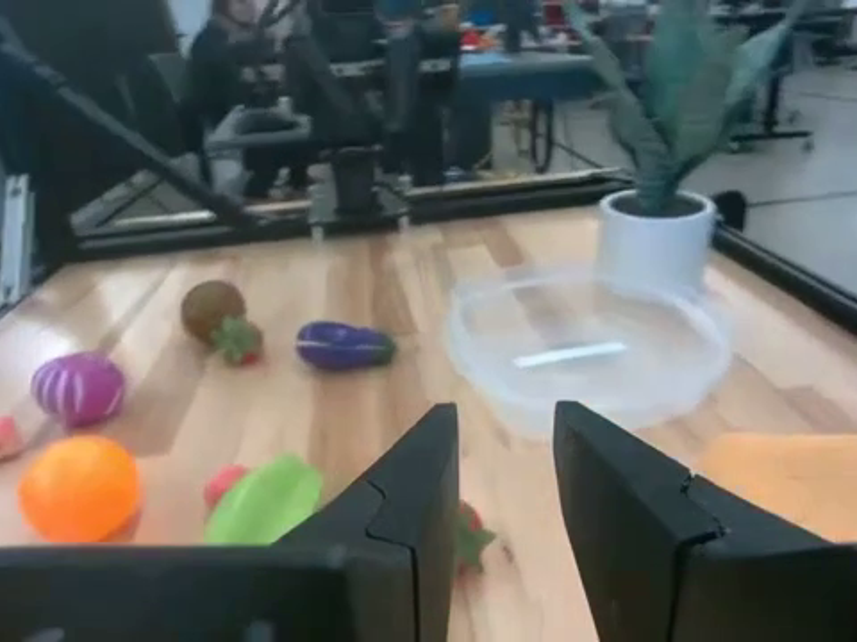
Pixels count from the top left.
Input: Which side of the purple eggplant is the small red strawberry at column 475, row 537 on, right or left?
Output: Right.
Input: Suppose a depth sensor read the purple eggplant as exactly as far away as the small red strawberry at column 475, row 537, and the reading for the small red strawberry at column 475, row 537 was accurate. Was the reading for the purple eggplant too low or too high?
Output: Too low.
Input: In the camera view, is neither 'the gripper is left of the purple eggplant' nor 'the purple eggplant is right of the gripper' false?
Output: No.
Input: From the camera's view, a person staring at the small red strawberry at column 475, row 537 hears 'look at the magenta white-striped ball'. Which way do they turn, right or left?
Output: Left.
Input: If the gripper moved sideways into the magenta white-striped ball, which side of the gripper, right or left, would trail behind the contact, as the camera sees it?
Output: Right.
Input: Of the purple eggplant and the small red strawberry at column 475, row 537, is the purple eggplant the one that isn't nearer the camera?
Output: Yes.
